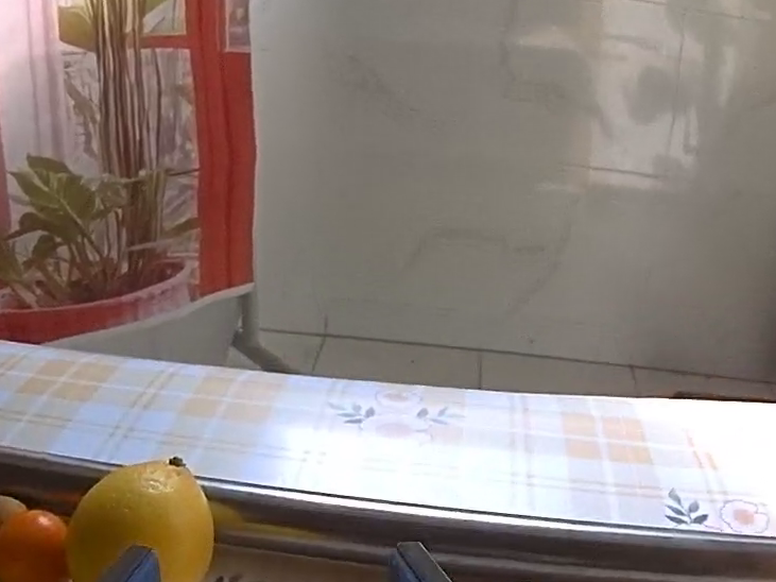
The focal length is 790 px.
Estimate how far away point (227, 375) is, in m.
0.480
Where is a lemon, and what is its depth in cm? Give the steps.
Location: (150, 502)
Edge pixels: (73, 513), (212, 544)
Span in pixels = √((212 - 73)² + (544 - 513)²) = 142 px
Actual span ≈ 5.4 cm
Distance = focal length × actual span / span in pixels = 790 × 5.4 / 142 = 30.0 cm
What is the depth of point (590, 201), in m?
1.275
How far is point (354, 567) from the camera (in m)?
0.329
